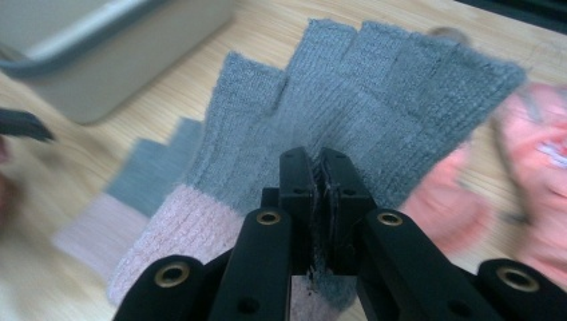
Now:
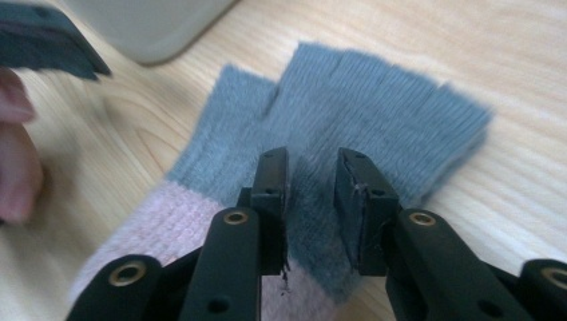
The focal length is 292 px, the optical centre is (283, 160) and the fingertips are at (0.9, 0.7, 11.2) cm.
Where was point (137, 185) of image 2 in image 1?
[74, 199]
